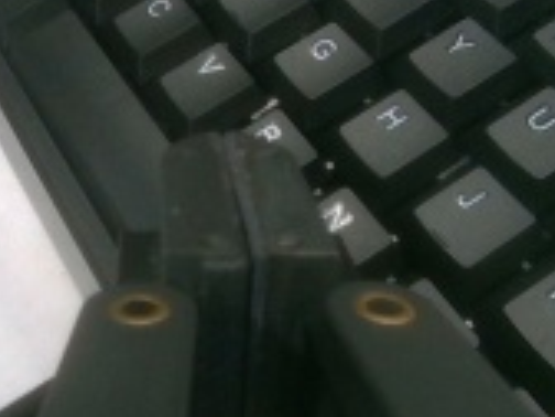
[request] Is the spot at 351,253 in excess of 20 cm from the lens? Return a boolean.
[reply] false
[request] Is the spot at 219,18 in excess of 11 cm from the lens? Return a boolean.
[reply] true
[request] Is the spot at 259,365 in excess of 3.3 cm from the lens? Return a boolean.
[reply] true
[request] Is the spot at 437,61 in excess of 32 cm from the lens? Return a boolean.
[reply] false
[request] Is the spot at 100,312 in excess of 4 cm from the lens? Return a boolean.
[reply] true
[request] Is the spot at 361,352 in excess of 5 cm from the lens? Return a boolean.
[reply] true
